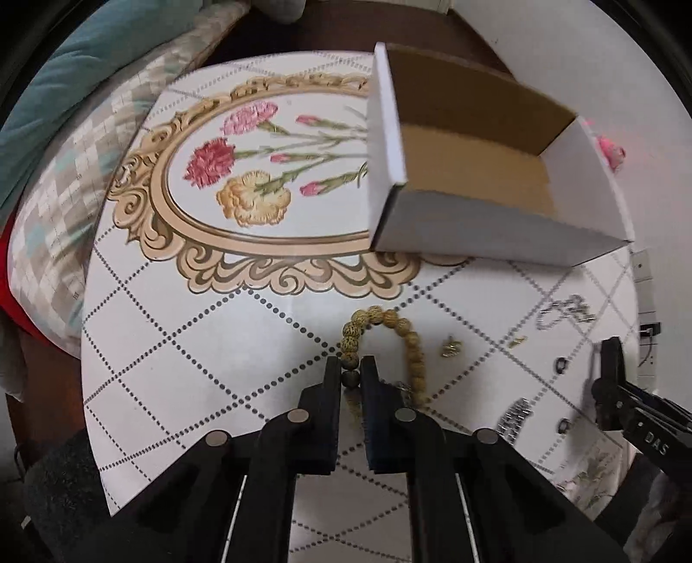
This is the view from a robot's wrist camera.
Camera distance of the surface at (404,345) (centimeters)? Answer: about 14.9cm
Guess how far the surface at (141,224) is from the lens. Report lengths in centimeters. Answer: about 15.3cm
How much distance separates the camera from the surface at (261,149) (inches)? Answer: about 6.6in
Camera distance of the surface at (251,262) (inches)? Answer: about 6.0in
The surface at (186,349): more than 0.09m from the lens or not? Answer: yep
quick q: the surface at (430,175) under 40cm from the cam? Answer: yep
